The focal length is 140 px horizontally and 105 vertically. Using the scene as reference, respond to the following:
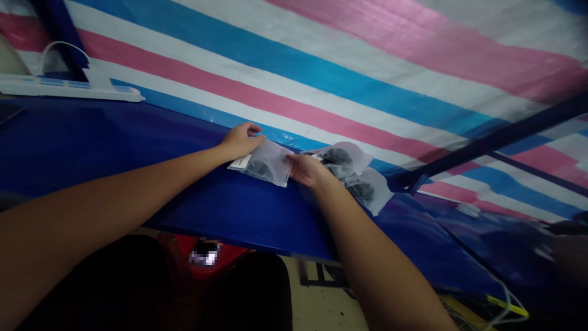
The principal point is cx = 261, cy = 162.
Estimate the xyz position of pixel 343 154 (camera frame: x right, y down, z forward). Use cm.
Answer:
(21.3, -2.7, 37.4)

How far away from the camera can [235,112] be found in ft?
1.577

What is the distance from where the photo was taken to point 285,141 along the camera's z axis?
0.527m

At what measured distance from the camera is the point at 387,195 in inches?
16.26

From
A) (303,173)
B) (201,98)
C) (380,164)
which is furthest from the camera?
(380,164)

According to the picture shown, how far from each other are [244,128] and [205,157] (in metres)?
0.112

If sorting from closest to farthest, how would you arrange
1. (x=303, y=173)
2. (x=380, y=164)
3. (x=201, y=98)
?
1. (x=303, y=173)
2. (x=201, y=98)
3. (x=380, y=164)

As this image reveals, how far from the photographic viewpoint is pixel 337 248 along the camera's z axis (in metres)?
0.230

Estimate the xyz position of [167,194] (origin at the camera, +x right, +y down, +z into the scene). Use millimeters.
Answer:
(-134, 60, 205)

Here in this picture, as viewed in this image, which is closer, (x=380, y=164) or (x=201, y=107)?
(x=201, y=107)

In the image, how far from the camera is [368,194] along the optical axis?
351 mm

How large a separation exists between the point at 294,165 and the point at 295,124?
0.231 m

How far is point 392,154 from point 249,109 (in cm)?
53.9

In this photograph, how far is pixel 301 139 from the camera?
52.5 cm

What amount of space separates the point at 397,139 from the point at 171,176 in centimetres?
64.1

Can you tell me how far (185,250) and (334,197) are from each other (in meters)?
0.435

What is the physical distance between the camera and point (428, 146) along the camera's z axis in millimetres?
460

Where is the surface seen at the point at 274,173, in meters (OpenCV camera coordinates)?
(0.028, 0.030, 0.296)

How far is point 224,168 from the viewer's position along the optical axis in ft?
0.914

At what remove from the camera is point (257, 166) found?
28.9cm

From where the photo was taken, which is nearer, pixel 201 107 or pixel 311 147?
pixel 201 107

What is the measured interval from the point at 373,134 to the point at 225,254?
666mm
